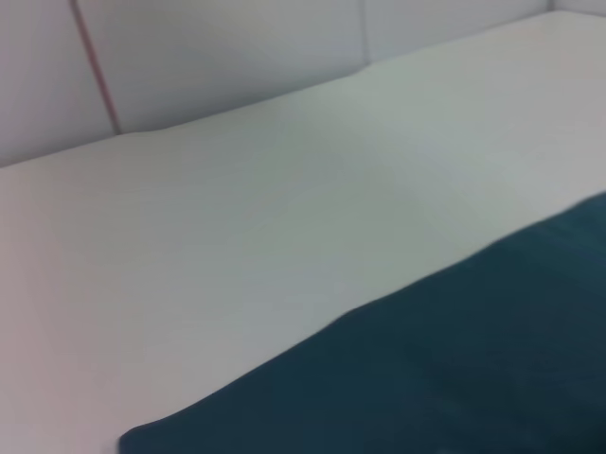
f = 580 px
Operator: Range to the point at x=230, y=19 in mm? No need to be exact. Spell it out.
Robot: seven hundred sixty-two millimetres
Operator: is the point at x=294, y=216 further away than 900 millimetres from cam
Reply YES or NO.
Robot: NO
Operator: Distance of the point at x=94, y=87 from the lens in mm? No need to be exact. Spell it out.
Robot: seven hundred twenty-nine millimetres
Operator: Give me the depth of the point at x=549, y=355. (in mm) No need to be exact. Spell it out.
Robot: three hundred fifty-four millimetres
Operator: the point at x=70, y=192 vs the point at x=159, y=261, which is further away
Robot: the point at x=70, y=192
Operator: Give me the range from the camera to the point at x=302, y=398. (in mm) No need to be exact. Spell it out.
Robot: three hundred fifty millimetres
